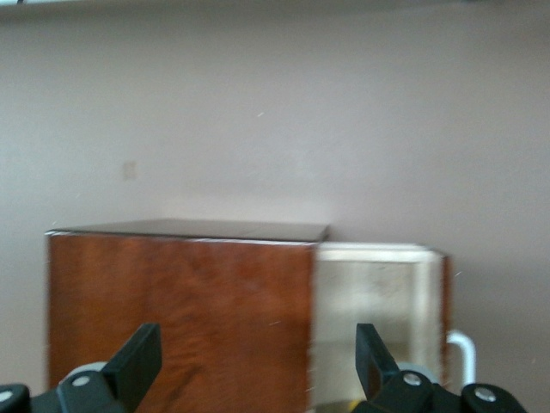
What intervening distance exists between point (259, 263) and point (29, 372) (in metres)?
0.573

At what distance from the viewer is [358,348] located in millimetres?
142

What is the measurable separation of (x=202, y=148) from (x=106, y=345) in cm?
30.1

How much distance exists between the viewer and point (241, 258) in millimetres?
283

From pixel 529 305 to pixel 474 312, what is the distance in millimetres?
66

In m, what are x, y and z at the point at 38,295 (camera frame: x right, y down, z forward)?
(-0.418, 0.149, 0.576)

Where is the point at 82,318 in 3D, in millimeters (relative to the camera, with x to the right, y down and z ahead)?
(-185, 103, 314)

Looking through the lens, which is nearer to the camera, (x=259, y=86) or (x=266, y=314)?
(x=266, y=314)

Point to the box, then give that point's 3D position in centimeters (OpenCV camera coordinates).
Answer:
[180, 311], at (-8.6, 8.9, 29.4)

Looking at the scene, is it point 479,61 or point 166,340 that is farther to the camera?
point 479,61

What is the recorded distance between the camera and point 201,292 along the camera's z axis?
290 mm

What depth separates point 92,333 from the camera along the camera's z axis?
313mm

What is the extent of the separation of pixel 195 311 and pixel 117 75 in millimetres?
435

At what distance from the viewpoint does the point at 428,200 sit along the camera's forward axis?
17.61 inches

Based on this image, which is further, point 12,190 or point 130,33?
point 12,190

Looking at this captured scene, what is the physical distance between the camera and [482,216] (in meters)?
0.435

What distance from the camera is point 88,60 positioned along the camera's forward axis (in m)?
0.544

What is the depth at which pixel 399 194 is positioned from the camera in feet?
1.492
